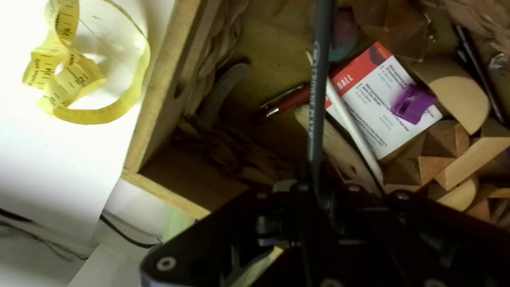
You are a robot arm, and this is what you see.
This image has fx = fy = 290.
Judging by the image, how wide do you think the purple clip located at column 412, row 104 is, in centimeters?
About 2.2 cm
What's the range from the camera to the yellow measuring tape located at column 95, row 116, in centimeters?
About 25.8 cm
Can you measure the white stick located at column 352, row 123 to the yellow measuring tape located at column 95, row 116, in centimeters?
About 22.2 cm
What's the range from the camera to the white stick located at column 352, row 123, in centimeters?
About 24.0 cm
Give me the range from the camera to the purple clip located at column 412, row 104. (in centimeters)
About 22.3 cm
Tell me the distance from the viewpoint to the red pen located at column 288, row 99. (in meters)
About 0.245 m
